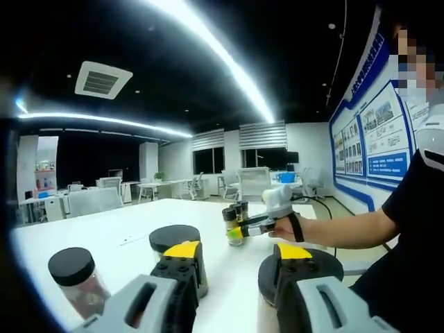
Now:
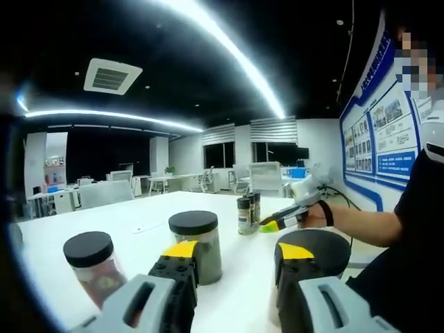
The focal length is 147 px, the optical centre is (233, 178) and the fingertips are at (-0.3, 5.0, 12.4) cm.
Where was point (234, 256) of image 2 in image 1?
[221, 270]
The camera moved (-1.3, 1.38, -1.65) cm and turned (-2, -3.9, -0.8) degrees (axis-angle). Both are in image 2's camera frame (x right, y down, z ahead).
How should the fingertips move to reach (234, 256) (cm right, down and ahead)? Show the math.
Match in image 1: (221, 270)
Lens distortion: too large to triangulate
Depth ~ 30.6 cm
Right of the camera ~ 0.3 cm
Down from the camera ~ 18.1 cm
Offset = (right, down, depth) - fingertips = (0.3, 18.1, 30.6) - (-0.3, 5.0, 12.4) = (0.6, 13.1, 18.2) cm
Is that point where the fingertips would close? no
